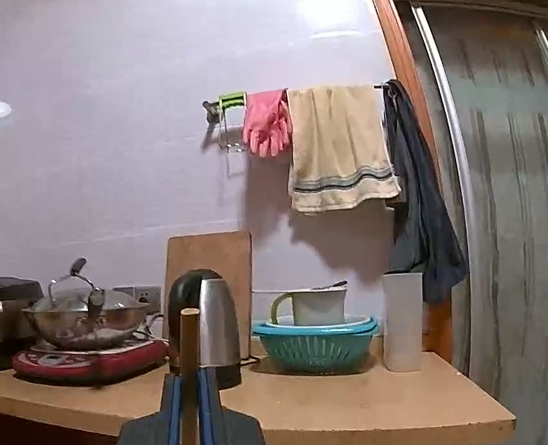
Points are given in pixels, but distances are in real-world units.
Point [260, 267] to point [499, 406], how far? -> 0.748 metres
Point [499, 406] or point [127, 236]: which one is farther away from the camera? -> point [127, 236]
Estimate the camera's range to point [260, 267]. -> 1.105 metres
